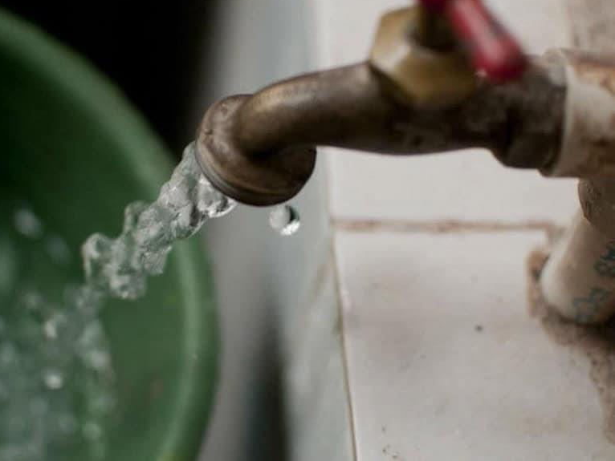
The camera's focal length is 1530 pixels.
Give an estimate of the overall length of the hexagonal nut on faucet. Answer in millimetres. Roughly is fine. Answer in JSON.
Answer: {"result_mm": 26}
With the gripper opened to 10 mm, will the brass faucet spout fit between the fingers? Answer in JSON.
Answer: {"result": false}
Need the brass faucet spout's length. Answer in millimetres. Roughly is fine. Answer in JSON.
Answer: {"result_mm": 90}
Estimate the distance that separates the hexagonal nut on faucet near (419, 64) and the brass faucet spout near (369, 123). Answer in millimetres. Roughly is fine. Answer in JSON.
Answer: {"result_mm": 22}
